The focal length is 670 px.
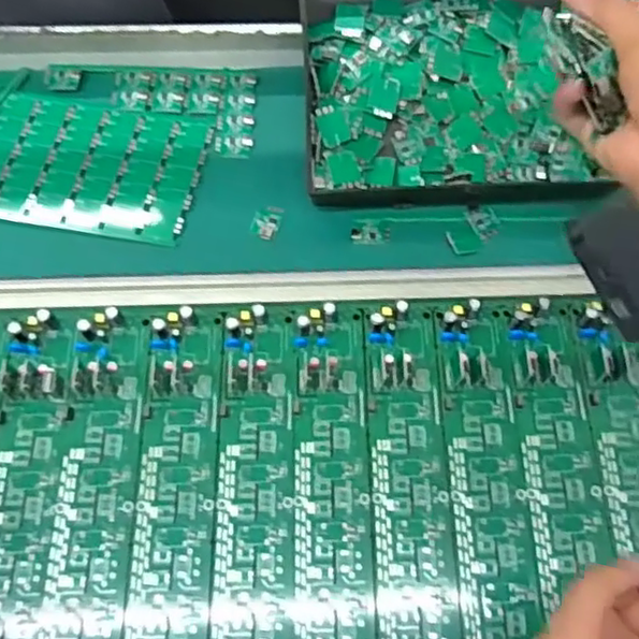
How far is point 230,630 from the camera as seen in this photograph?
386mm

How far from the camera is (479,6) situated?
501mm

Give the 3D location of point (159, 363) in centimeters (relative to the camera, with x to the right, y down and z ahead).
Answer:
(-10.5, 2.9, 44.7)

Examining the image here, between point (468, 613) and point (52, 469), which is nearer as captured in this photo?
point (468, 613)

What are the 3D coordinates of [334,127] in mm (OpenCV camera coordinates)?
(11, -139, 490)

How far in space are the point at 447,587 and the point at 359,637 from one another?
2.30 inches

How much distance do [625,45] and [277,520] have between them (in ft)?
1.064

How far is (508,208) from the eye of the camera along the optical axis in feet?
1.590

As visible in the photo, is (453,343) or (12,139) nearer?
(453,343)

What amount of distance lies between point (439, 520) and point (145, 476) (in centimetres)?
18.5

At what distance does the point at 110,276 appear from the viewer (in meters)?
0.468

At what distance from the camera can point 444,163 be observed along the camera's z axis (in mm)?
490

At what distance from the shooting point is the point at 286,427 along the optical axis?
17.22 inches

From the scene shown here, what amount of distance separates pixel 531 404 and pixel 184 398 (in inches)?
9.00

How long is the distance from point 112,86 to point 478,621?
1.544 ft

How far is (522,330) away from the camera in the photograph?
0.457 meters

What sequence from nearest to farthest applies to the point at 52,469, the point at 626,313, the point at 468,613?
1. the point at 626,313
2. the point at 468,613
3. the point at 52,469

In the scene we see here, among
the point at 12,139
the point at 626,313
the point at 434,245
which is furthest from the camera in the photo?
the point at 12,139

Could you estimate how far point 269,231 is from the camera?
0.489 meters

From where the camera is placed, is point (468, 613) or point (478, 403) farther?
point (478, 403)

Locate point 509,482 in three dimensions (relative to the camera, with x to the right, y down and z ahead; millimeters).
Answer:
(120, 103, 417)

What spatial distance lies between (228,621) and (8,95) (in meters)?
0.431

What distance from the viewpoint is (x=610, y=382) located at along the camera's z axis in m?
0.441
